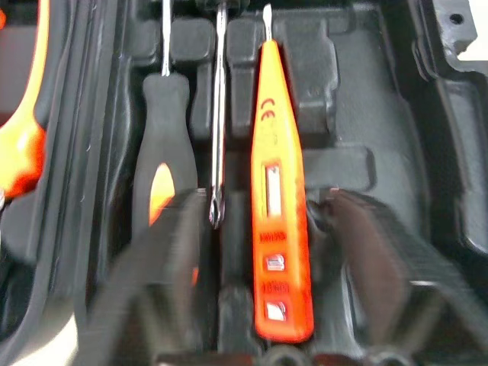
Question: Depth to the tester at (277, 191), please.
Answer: It's about 100mm away.

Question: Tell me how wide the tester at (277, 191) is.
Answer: Something like 18mm.

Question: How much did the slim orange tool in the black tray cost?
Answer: I can't tell its price from the photo.

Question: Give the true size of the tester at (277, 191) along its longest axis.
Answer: around 109mm

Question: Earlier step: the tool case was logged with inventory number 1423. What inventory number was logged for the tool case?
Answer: 1423

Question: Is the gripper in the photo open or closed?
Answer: Open

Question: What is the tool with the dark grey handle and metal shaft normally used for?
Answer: Turning screws

